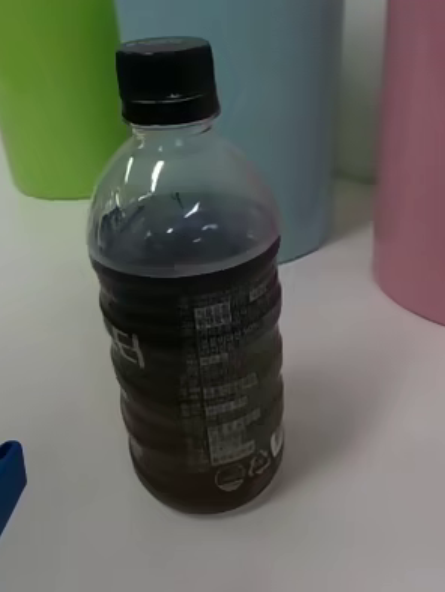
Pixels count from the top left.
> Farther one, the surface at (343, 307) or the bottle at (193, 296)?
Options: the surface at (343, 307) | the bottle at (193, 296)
the surface at (343, 307)
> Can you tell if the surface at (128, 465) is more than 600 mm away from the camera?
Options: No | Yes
No
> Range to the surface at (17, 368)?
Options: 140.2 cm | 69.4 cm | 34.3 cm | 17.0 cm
34.3 cm
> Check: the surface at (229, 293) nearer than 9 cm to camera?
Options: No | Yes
No
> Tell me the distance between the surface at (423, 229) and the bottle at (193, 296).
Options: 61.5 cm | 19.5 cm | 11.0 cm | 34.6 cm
19.5 cm
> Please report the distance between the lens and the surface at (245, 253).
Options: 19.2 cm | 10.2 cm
19.2 cm
